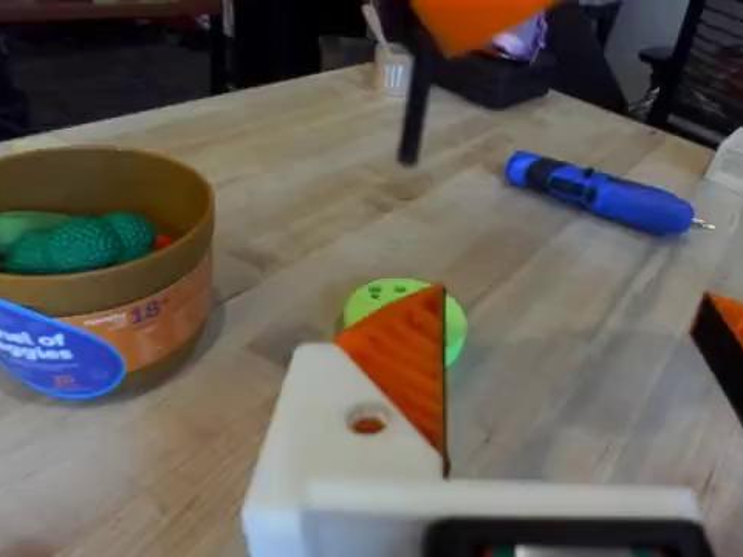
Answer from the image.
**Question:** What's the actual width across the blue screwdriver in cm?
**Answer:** 4.3

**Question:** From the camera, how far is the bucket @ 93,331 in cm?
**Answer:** 28.7

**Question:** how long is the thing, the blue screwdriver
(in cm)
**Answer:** 24.6

